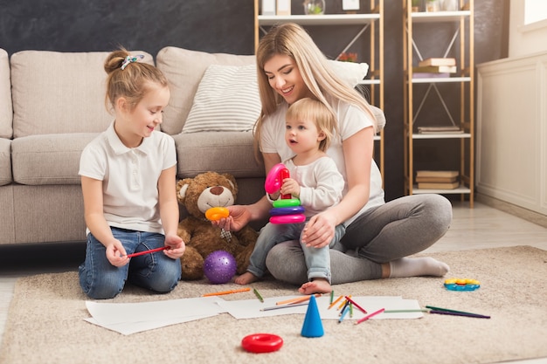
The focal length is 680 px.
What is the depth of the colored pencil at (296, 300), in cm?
182.3
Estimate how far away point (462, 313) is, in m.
1.726
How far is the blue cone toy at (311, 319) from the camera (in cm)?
153.6
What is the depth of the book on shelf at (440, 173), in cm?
401.2
